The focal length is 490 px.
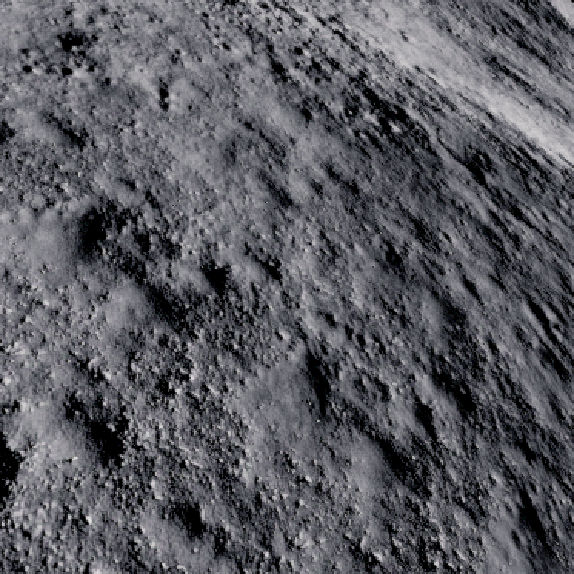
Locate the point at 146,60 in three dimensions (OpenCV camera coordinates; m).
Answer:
(-3.18, -5.14, 12.64)

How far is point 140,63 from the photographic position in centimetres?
1239

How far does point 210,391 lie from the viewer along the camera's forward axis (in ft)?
21.9

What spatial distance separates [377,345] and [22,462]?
5497 millimetres

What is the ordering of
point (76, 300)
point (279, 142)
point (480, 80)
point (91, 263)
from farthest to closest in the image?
point (480, 80)
point (279, 142)
point (91, 263)
point (76, 300)

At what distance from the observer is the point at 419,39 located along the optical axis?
32.9 metres

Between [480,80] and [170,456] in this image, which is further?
[480,80]

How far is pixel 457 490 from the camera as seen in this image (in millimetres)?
6931

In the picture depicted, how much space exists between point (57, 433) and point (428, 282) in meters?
7.51

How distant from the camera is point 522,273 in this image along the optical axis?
39.7 ft

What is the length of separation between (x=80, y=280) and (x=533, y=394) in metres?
8.12

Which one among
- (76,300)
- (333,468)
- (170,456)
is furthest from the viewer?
(76,300)

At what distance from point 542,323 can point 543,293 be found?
130cm

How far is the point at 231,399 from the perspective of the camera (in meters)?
6.71

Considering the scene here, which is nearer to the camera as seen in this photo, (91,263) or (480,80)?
(91,263)

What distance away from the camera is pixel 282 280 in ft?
28.8

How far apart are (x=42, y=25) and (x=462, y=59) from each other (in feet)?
97.6

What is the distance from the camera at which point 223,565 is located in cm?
521

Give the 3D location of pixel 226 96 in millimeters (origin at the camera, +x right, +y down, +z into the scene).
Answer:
(-1384, -4534, 12907)

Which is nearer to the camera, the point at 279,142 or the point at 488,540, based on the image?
the point at 488,540

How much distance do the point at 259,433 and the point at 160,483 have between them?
1433 millimetres

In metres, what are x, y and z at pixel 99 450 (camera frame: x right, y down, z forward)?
(-2.13, 1.89, 5.66)

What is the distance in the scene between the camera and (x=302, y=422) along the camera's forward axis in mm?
6839
